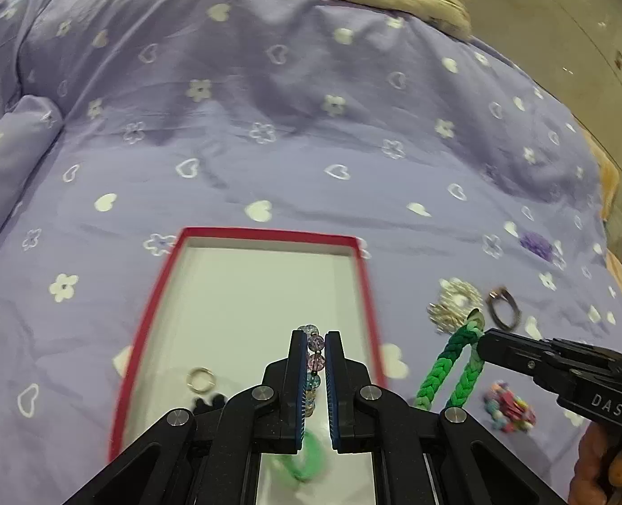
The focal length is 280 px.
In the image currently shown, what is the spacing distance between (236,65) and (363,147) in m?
0.274

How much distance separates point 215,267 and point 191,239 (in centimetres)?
5.2

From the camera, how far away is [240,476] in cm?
4.6

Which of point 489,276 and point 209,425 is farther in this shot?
point 489,276

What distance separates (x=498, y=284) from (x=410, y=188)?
217mm

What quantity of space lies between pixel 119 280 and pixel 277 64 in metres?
0.409

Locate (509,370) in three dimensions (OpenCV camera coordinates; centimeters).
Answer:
(23.1, 13.3, 23.9)

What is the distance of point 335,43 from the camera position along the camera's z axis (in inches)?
16.02

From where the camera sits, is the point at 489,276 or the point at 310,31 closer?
the point at 489,276

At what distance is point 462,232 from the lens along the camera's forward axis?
39.5 centimetres

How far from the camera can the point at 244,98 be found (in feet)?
1.364

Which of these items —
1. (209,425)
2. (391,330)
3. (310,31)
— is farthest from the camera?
(310,31)

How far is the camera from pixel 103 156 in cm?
37.2

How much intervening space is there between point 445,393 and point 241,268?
0.836 feet

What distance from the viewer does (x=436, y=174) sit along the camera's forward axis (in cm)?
49.1

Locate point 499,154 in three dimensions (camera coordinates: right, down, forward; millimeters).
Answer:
(422, -229, 491)

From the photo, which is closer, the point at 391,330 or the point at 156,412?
the point at 156,412

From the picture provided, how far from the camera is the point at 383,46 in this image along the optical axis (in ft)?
1.392

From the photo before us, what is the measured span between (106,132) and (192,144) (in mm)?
196

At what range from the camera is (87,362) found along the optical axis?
0.613ft

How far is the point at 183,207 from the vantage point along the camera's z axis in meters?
0.356

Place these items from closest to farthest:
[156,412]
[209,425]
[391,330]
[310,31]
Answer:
[209,425]
[156,412]
[391,330]
[310,31]

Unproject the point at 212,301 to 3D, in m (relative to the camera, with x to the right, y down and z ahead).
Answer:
(-0.101, 0.049, 0.270)
